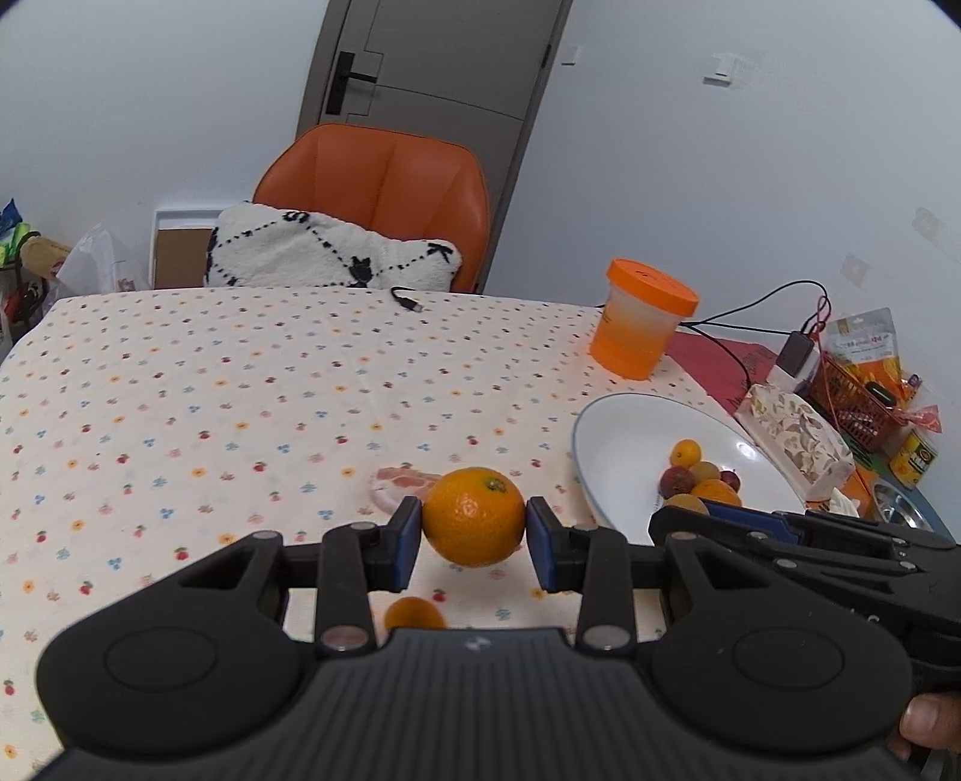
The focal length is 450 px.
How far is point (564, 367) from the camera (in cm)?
42.9
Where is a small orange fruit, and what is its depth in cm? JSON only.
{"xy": [414, 614], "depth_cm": 17.2}
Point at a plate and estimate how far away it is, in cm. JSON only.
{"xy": [626, 432], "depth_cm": 32.6}
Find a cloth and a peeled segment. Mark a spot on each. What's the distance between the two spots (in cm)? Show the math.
Cloth: pixel (211, 391), depth ~ 27.1 cm
Peeled segment: pixel (400, 483), depth ~ 23.1 cm
Offset in the image plane ~ 15.2 cm
Depth offset = 27.1 - 23.1 = 4.0 cm
Distance = sqrt(offset in the image plane**2 + depth offset**2) = sqrt(15.2**2 + 4.0**2) = 15.7 cm
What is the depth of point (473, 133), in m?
1.503
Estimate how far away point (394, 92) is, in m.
1.291
